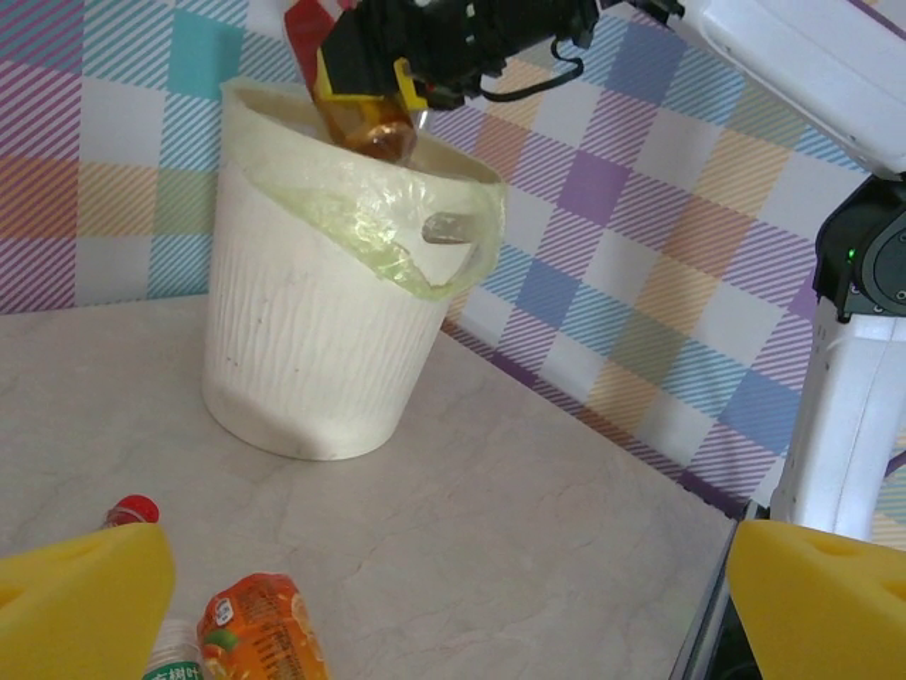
Query: Relative to the greenish translucent liner, does the gripper go toward or away from it when sliding slightly right in the camera's view?
A: toward B: away from
Result: B: away from
Query: To close the horizontal gap between the greenish translucent liner and the gripper by moving only the greenish translucent liner, should it be shifted left or right?
A: left B: right
Result: B: right
